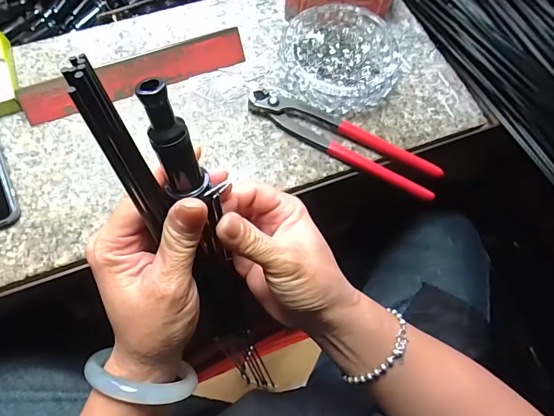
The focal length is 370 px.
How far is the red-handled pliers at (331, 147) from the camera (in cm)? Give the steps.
Edge pixels: (247, 100), (434, 193)
Physical span parallel to the image plane ≈ 20.8 cm
Apparent span = √((434 − 247)² + (193 − 100)²) = 209 px
Distance = focal length × physical span / apparent span = 370 × 20.8 / 209 = 36.8 cm
